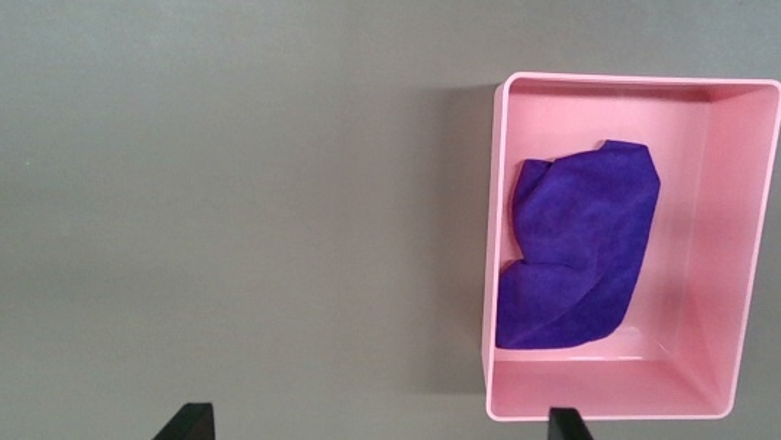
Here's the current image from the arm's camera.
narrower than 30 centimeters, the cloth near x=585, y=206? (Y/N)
Y
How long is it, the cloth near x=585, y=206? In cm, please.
Estimated 21 centimeters.
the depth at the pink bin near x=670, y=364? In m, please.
The pink bin near x=670, y=364 sits about 0.63 meters away.
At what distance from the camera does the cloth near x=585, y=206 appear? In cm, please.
Close to 56 centimeters.
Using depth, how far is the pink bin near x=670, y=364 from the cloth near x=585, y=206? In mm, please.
I get 217 millimeters.
